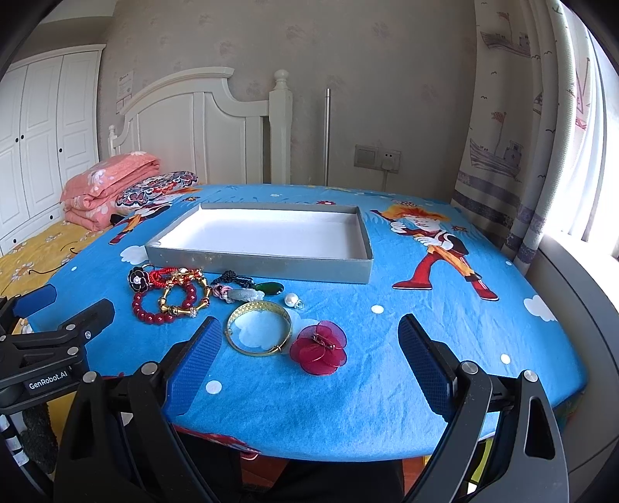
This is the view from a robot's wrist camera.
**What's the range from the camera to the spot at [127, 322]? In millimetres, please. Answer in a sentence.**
Seen from the camera, the spot at [127, 322] lies at a depth of 190 mm.

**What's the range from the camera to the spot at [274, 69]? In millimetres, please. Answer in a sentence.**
Seen from the camera, the spot at [274, 69] lies at a depth of 764 mm.

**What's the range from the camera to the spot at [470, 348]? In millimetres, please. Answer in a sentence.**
Seen from the camera, the spot at [470, 348] lies at a depth of 176 mm.

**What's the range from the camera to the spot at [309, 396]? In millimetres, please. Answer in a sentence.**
Seen from the camera, the spot at [309, 396] lies at a depth of 148 mm.

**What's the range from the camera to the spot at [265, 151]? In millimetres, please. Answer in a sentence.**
Seen from the camera, the spot at [265, 151] lies at a depth of 923 mm.

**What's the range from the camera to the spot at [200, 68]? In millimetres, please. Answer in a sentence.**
Seen from the camera, the spot at [200, 68] lies at a depth of 756 mm.

